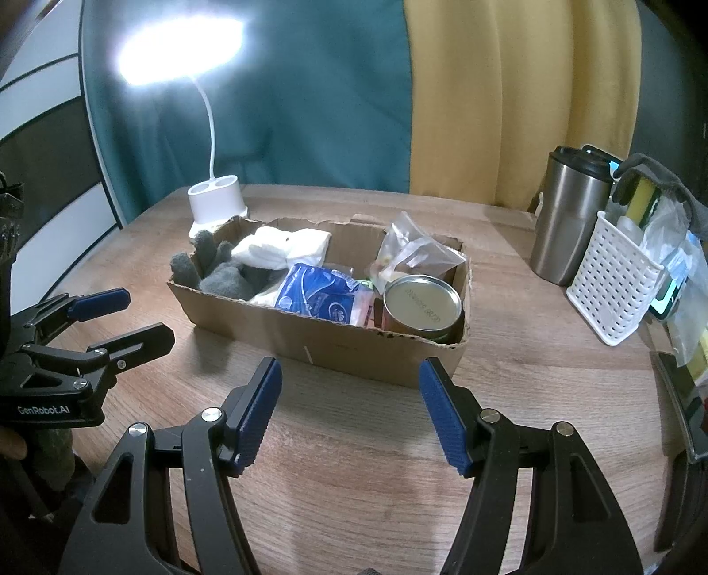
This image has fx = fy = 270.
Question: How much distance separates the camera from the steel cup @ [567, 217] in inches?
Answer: 8.8 inches

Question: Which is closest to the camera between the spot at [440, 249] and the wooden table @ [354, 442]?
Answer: the wooden table @ [354, 442]

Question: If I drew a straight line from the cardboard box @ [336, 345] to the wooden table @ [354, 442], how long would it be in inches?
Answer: 2.9 inches

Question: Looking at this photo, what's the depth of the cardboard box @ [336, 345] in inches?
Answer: 7.3 inches

